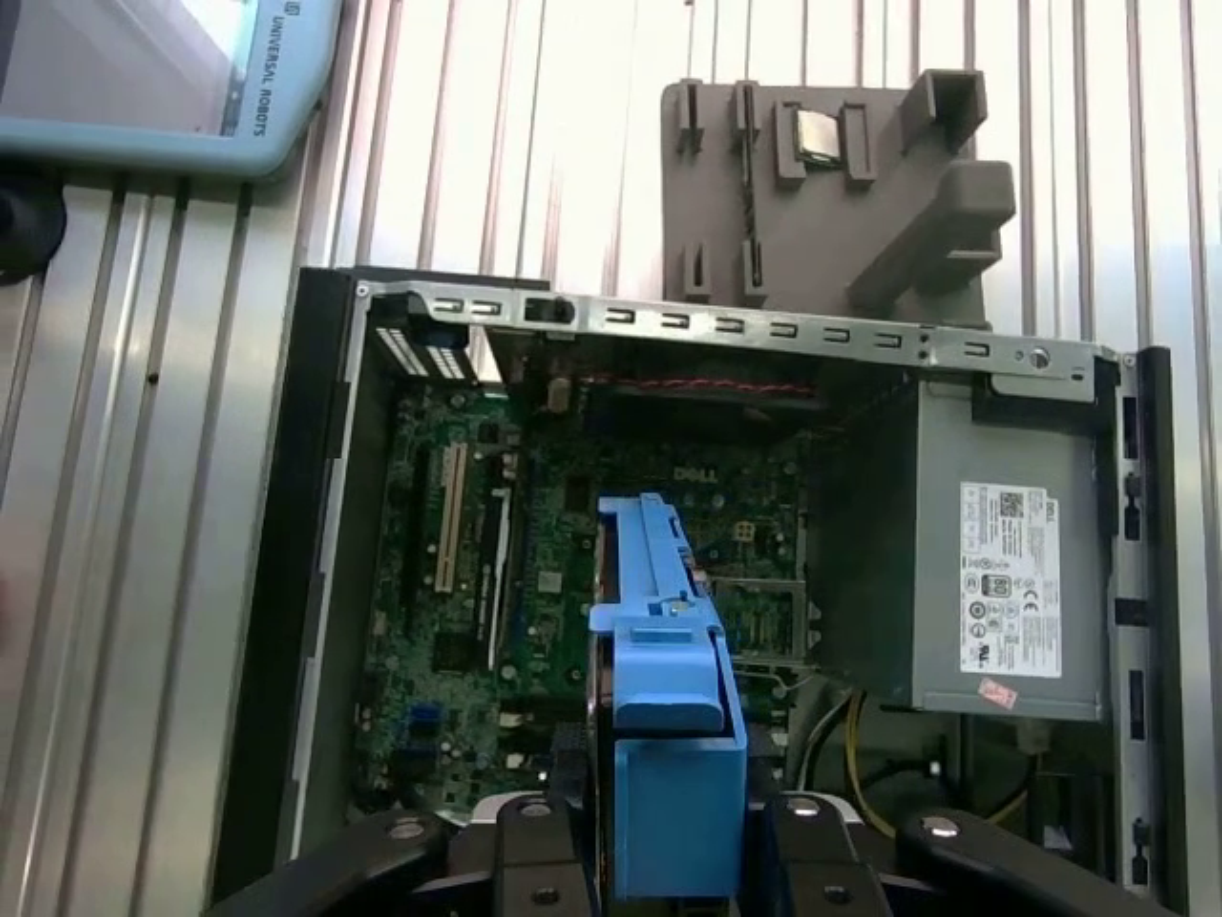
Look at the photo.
**Set the gripper width for the grey power-supply box: how wide is it?**
About 15.1 cm, judging by the image.

**Between the motherboard at (x=556, y=575) and the grey power-supply box at (x=1003, y=562), what's the distance?**
About 23.4 cm, straight-line.

**Which object lies further away from the lens, the motherboard or the grey power-supply box?**
The motherboard is the more distant one.

